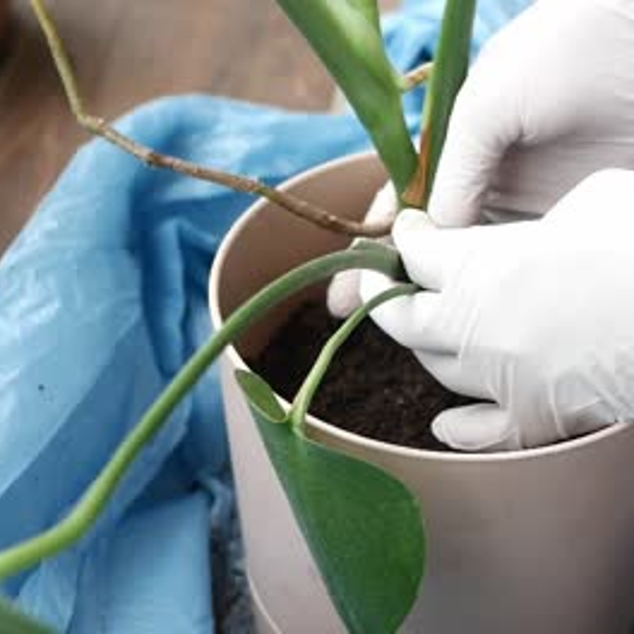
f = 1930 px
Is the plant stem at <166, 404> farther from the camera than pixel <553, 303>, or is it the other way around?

pixel <553, 303>

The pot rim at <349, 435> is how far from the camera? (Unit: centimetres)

74.1 centimetres

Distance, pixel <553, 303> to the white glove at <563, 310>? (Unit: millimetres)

5 millimetres

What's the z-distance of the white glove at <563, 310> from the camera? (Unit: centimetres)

75.2 centimetres

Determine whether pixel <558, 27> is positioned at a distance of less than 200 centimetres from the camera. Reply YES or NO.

YES

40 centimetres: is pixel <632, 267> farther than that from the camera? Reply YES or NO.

YES

